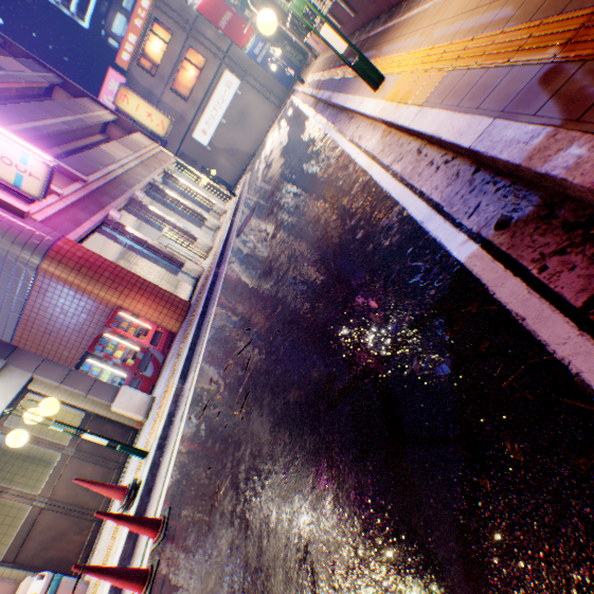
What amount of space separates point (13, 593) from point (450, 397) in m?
6.98

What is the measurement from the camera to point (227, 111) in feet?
100

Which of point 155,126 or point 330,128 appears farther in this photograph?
point 155,126

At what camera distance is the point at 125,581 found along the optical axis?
360 centimetres

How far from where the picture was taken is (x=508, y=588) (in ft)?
3.91

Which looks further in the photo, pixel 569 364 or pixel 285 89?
pixel 285 89

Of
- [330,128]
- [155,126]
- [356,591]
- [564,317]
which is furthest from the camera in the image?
[155,126]

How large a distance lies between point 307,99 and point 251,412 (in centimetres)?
1631

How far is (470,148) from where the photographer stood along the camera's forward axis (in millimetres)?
2476

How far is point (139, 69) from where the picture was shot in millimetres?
28685

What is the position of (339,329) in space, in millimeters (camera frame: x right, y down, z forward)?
(385, 308, 3117)

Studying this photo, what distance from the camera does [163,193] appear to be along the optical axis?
18395 mm

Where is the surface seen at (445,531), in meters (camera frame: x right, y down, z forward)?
(0.65, 1.04, 1.47)

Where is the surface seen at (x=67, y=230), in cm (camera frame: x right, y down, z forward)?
(-769, -221, 1126)

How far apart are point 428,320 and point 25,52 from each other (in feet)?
90.6

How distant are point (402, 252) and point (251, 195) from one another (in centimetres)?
1429

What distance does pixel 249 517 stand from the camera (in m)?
2.76

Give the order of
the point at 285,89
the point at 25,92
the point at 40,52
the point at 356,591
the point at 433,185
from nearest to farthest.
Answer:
the point at 356,591, the point at 433,185, the point at 25,92, the point at 285,89, the point at 40,52

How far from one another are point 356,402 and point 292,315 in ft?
6.51

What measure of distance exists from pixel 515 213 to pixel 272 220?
686 cm

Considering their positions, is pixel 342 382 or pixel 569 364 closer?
pixel 569 364

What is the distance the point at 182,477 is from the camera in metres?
4.61

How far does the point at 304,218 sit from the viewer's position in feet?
20.0
